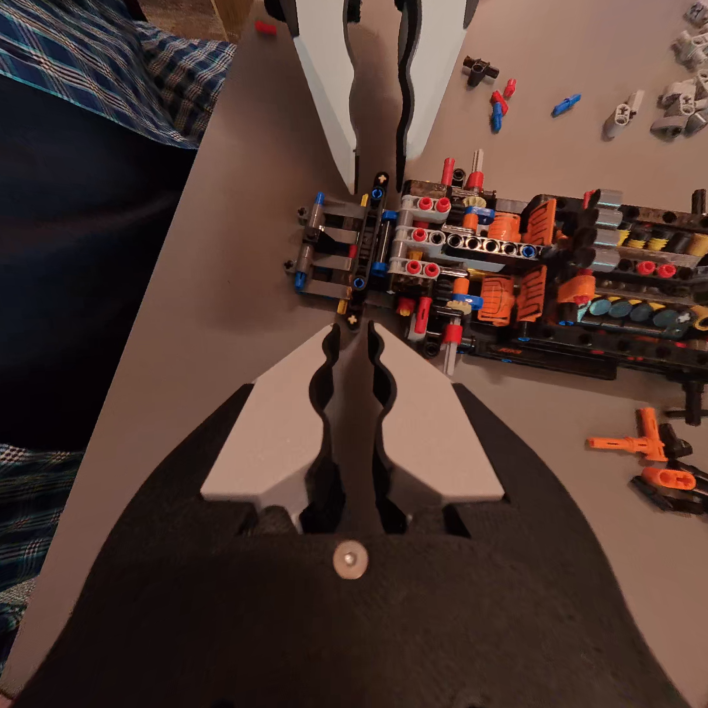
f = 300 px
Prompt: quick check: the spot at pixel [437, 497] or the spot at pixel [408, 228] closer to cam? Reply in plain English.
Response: Pretty sure it's the spot at pixel [437, 497].

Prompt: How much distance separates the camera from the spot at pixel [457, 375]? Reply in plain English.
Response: About 15.6 cm from the camera.

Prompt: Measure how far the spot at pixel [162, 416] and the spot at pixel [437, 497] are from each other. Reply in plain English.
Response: The distance is about 15.5 cm.

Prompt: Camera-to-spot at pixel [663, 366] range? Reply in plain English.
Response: Roughly 13.8 cm.

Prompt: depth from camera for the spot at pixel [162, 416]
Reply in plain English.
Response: About 16.0 cm from the camera.

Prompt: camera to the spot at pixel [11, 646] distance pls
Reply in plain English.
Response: It's roughly 14.1 cm from the lens.

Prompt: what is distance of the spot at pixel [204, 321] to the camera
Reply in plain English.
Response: Around 17.0 cm.

